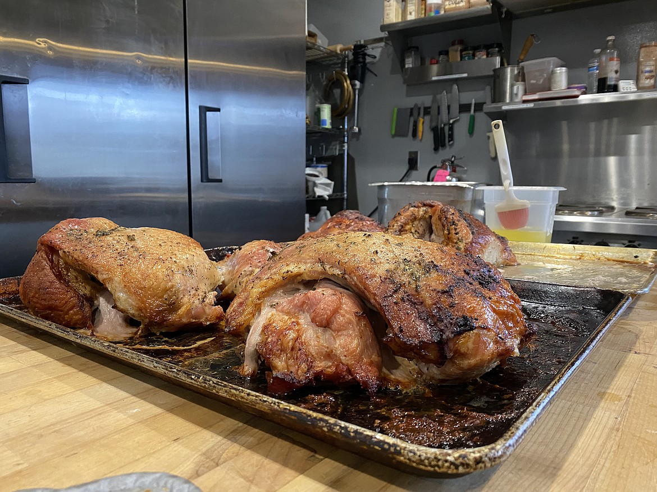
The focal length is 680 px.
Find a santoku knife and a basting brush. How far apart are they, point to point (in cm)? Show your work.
Santoku knife: pixel (452, 113), depth ~ 283.4 cm
Basting brush: pixel (510, 203), depth ~ 176.6 cm
Difference across the image ~ 44.6 cm
Depth difference = 283.4 - 176.6 = 106.8 cm
Straight-line distance = sqrt(difference across the image**2 + depth difference**2) = sqrt(44.6**2 + 106.8**2) = 115.7 cm
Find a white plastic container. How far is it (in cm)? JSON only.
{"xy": [536, 212], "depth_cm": 175.9}
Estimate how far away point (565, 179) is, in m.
2.669
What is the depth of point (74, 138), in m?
1.761
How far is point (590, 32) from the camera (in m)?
2.544
